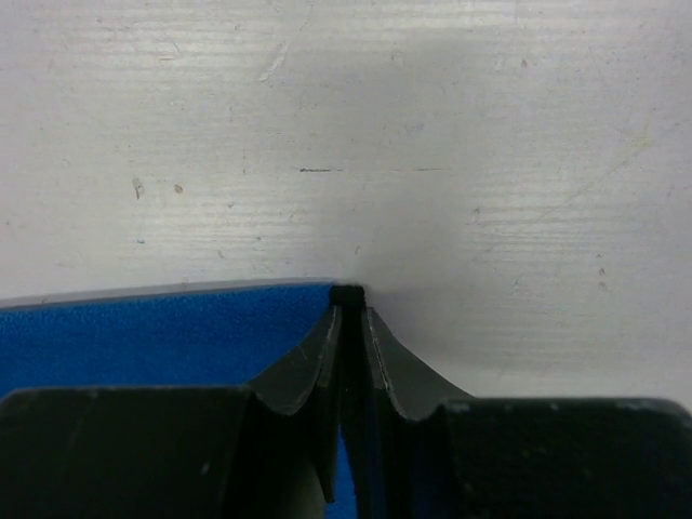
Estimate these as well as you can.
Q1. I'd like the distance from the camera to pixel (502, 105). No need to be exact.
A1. Depth: 0.12m.

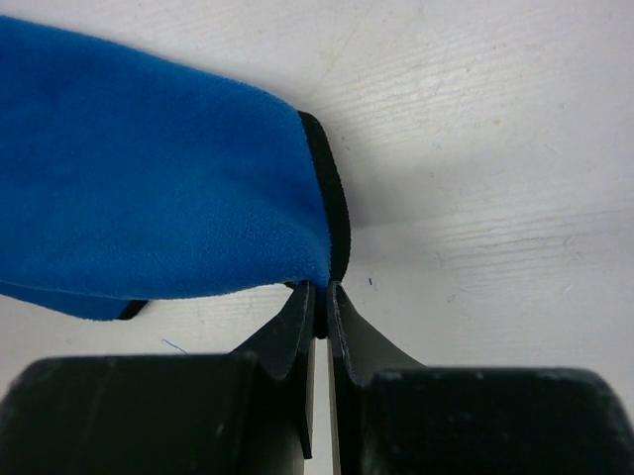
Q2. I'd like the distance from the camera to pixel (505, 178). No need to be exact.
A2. Depth: 0.19m.

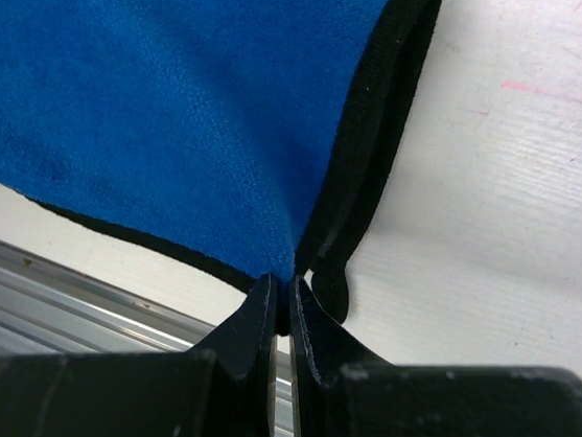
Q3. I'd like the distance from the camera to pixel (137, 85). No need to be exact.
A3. Depth: 0.18m.

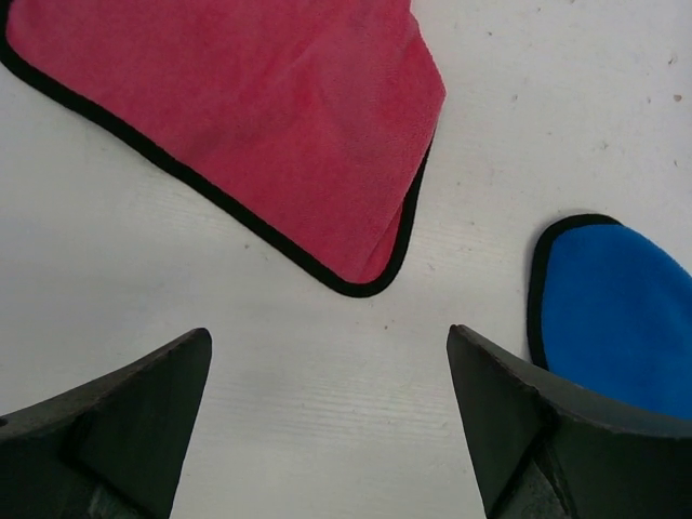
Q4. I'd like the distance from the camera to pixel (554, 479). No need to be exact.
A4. Depth: 0.07m.

